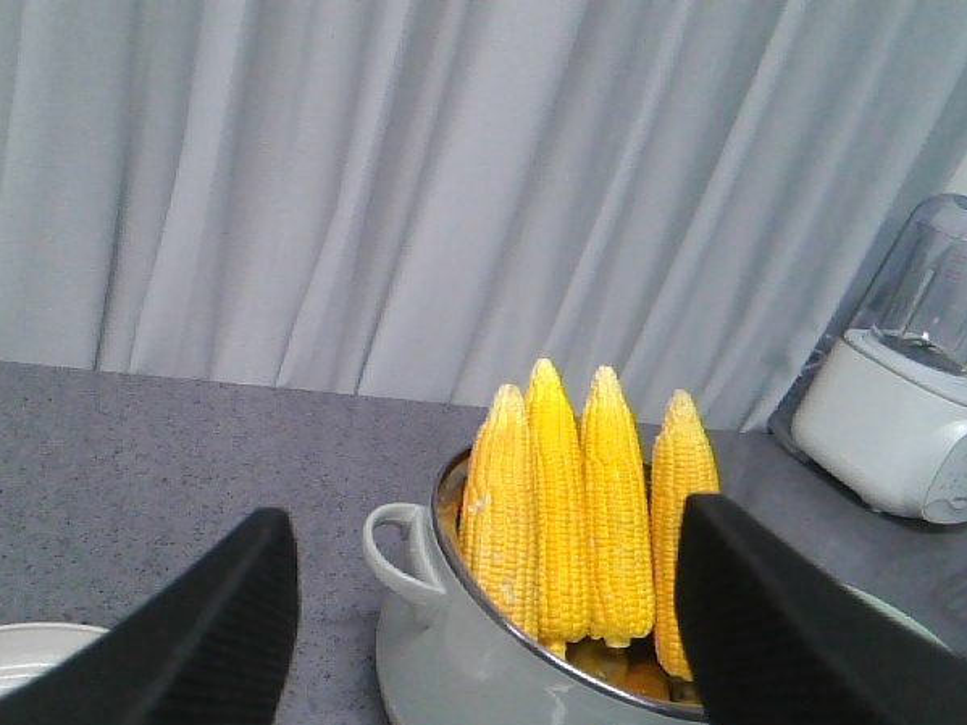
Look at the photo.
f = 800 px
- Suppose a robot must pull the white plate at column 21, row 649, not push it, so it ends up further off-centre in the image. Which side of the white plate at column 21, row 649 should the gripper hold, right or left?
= left
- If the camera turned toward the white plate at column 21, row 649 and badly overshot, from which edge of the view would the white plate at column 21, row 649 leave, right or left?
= right
